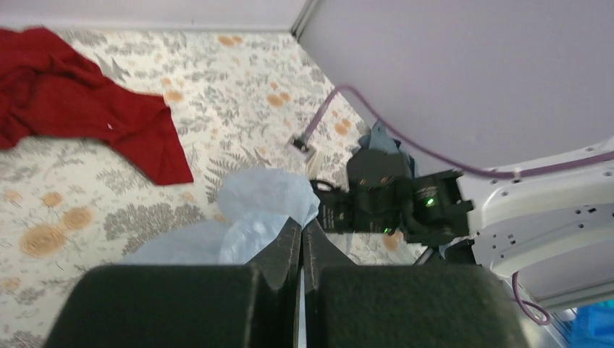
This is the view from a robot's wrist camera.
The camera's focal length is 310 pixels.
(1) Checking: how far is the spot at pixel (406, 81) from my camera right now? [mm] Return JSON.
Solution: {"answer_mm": 820}
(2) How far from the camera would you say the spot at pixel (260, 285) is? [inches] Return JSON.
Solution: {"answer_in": 1.6}
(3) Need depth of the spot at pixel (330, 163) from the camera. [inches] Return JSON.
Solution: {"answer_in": 27.2}
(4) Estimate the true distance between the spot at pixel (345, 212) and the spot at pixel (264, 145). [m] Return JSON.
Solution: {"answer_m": 0.294}
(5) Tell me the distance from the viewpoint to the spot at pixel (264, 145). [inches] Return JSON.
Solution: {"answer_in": 24.5}
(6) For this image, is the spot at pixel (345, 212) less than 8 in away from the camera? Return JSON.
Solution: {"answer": false}
